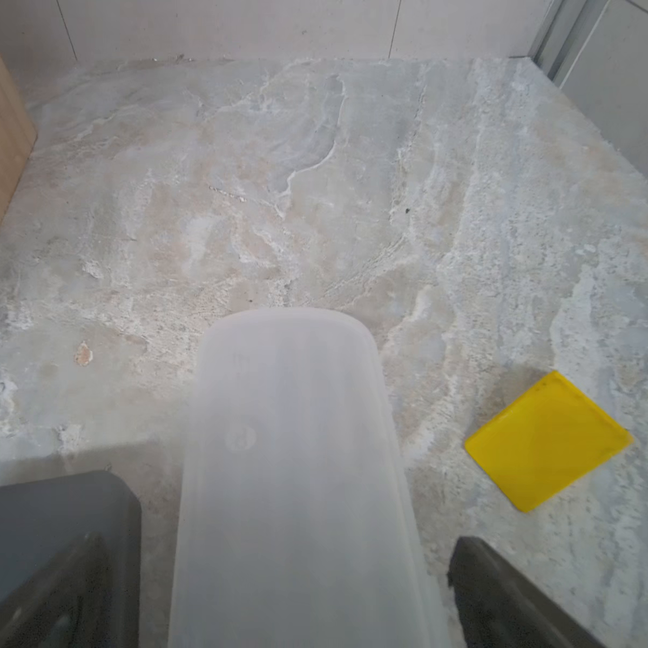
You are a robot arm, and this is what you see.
What lateral offset do the fingertips have to make up to be aligned with the yellow block?
A: left: 10cm
B: right: 10cm
Answer: B
How far in front of the tool tip does the yellow block sit along the tool axis, ignoring sideways offset? A rough figure will do.
Answer: 4cm
